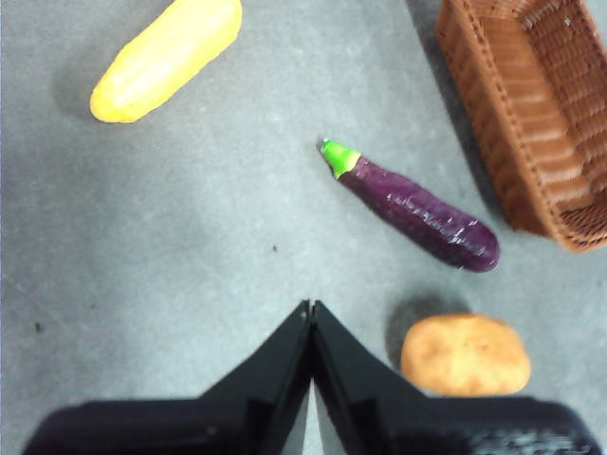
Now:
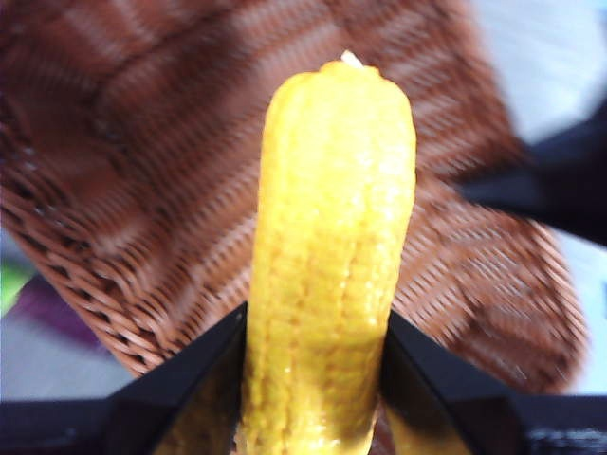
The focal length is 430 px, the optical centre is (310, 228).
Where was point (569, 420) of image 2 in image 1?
on the gripper
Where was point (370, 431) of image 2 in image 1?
out of view
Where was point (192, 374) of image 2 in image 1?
on the gripper
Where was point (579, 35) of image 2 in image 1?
out of view
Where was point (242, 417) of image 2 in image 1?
out of view
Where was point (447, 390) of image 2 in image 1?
on the gripper
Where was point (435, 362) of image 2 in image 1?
on the gripper
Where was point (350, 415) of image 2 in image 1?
out of view
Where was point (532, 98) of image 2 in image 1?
out of view
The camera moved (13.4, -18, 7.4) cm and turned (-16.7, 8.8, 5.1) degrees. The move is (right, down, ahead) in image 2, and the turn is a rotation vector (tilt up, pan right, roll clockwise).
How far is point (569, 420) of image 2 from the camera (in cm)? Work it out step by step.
Same point in image 1: it moves with the camera, so can't triangulate
Estimated depth: about 8.2 cm
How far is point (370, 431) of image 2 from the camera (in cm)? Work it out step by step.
Same point in image 1: out of view, so can't triangulate
Estimated depth: about 10.8 cm
